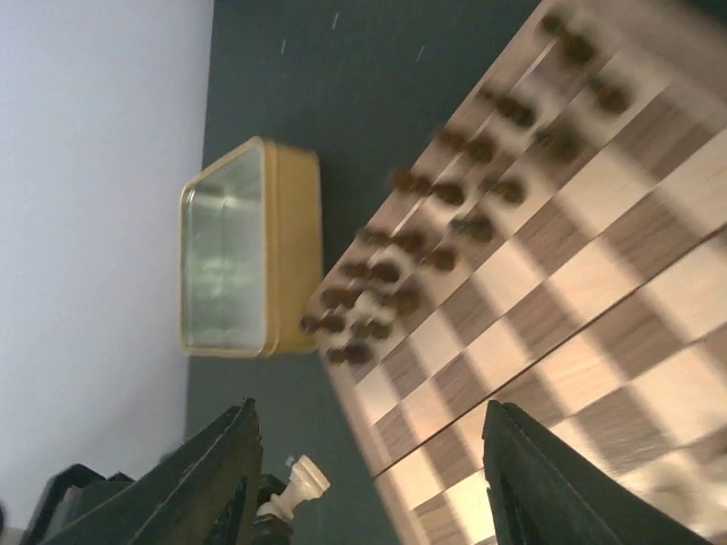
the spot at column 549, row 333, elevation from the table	25 mm
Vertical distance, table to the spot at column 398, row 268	25 mm
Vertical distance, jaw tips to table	173 mm
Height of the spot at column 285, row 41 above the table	0 mm
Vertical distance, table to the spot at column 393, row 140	0 mm
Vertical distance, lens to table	241 mm
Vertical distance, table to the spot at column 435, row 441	25 mm
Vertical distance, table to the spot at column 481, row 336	25 mm
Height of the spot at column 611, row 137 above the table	25 mm
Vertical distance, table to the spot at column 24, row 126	191 mm
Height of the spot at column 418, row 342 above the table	25 mm
